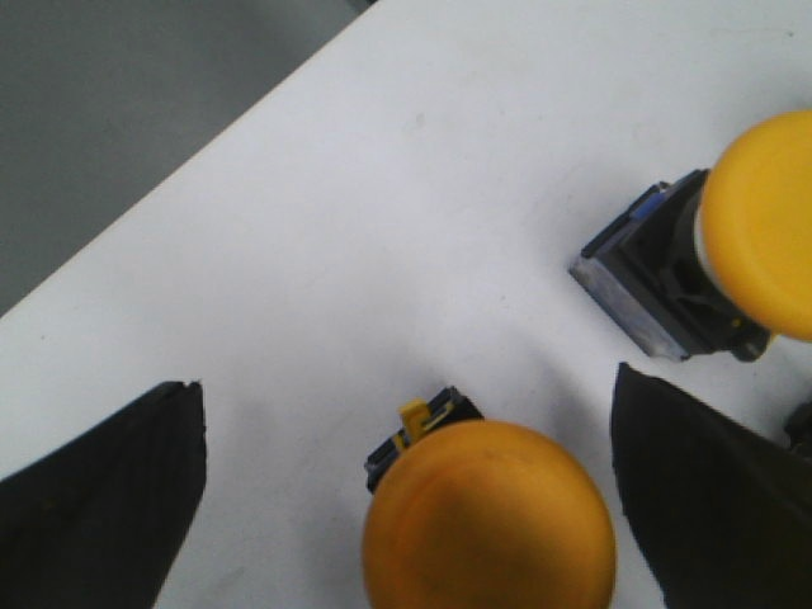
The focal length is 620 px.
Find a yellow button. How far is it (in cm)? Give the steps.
Location: (756, 197)
Edge pixels: (755, 126), (755, 320)
Apparent span = 320 - 126 = 194 px
Real span ~ 3.2 cm
Depth = focal length * real span / apparent span = 620 * 3.2 / 194 = 10.2 cm
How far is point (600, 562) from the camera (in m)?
0.09
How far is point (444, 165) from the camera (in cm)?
17.7
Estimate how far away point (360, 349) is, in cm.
16.9
